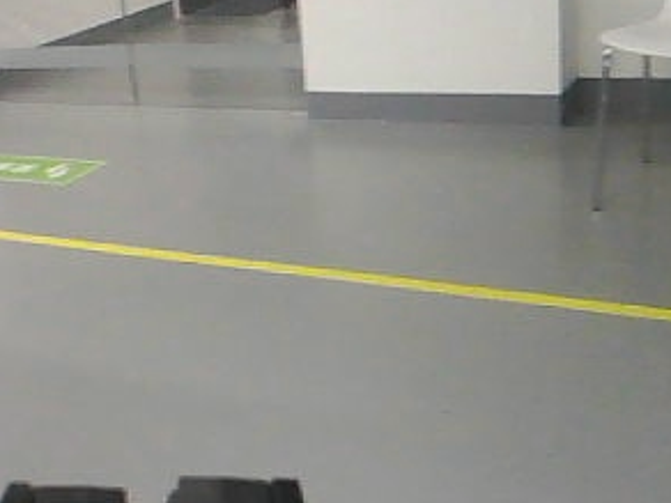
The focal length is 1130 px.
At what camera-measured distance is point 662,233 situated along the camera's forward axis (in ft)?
9.869

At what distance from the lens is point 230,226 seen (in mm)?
3320

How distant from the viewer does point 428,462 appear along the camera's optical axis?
2.045 m

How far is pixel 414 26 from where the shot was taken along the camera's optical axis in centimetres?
412.1

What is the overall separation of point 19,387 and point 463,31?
7.401ft

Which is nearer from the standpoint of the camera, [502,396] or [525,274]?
[502,396]

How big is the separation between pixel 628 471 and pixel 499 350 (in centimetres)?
50.4

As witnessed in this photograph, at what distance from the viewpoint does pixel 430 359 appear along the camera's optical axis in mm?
2434

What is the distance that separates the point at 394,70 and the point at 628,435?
7.685 ft

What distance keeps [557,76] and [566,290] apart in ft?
4.783

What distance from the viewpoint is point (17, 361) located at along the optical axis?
253.9cm

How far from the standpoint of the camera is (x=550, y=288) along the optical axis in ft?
8.976

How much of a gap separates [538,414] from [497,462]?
0.625 ft

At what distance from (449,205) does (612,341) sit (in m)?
0.966

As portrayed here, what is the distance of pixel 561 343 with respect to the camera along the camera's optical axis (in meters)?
2.473

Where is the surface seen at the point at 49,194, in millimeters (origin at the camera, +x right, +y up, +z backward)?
(-970, 199, -3780)

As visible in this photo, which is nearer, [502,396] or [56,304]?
[502,396]

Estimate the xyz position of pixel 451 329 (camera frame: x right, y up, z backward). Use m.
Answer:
(0.251, -0.173, -2.565)

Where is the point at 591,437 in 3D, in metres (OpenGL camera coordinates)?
(0.446, -0.331, -2.110)

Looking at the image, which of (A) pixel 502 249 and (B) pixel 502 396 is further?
(A) pixel 502 249

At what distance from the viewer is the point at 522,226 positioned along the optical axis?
10.295 ft
